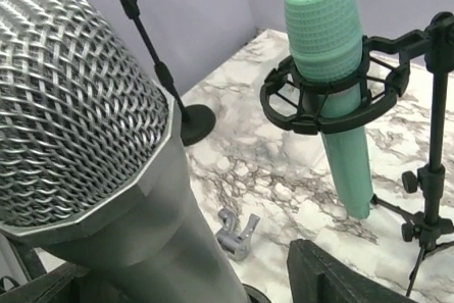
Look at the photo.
Would pulling the teal microphone at <321, 14> toward the silver microphone at <31, 99> mean dragging it to the right in the image?
Answer: No
To push the teal microphone at <321, 14> off the farther of the photo's left and right edges, which side of it do I poke, right or left?
Answer: Right
Is the claim 'the teal microphone at <321, 14> is nearer the camera than the silver microphone at <31, 99>' true?
Answer: No
To set a cup down as far from the silver microphone at <31, 99> as possible, which side of the image should it go on, right or left?
Answer: Right
